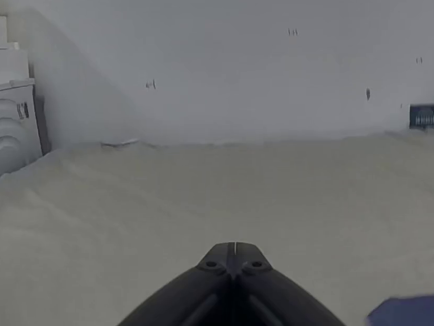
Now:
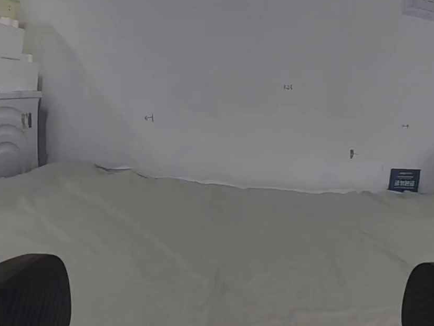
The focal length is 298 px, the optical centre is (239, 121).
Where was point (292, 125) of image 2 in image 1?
[302, 71]
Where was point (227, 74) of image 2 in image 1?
[226, 27]
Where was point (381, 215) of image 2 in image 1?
[410, 152]
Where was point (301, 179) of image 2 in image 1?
[318, 126]
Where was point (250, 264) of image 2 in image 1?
[287, 219]
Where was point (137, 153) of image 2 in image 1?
[144, 124]
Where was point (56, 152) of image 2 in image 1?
[59, 138]
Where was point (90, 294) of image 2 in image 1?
[114, 282]
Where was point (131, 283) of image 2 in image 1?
[158, 261]
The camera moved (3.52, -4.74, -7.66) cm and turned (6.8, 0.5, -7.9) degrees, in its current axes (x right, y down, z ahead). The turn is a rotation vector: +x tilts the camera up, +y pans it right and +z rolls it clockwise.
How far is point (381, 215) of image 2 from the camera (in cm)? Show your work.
In image 1: (410, 152)
Lens distortion: too large to triangulate
Depth by eye ≈ 97.0 cm
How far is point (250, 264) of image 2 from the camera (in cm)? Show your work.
In image 1: (287, 219)
Lens distortion: too large to triangulate
Depth by eye ≈ 64.2 cm
